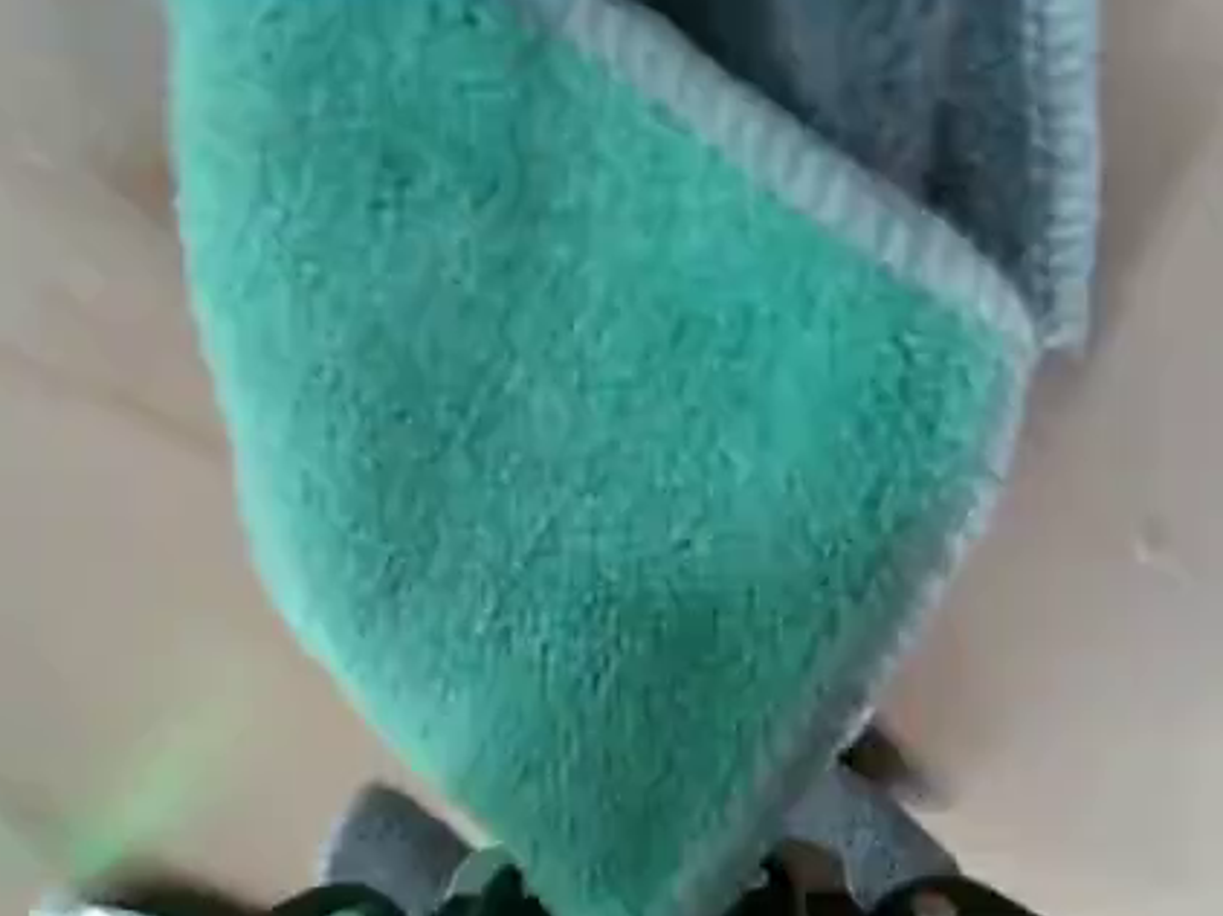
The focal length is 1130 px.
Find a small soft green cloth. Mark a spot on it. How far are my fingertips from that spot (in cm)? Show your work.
Where the fingertips would meet: at (678, 774), depth ≈ 15.6 cm
Small soft green cloth: at (636, 30), depth ≈ 9.8 cm
Ahead = object depth − fingertip depth = 9.8 − 15.6 = -5.8 cm
Right of the fingertips ≈ 0.0 cm
Down from the fingertips ≈ -8.5 cm
Distance = √(ahead² + right² + down²) = √((-5.8)² + 0.0² + (-8.5)²) = 10.3 cm
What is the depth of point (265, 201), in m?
0.10
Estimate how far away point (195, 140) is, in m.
0.10
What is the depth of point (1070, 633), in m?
0.16
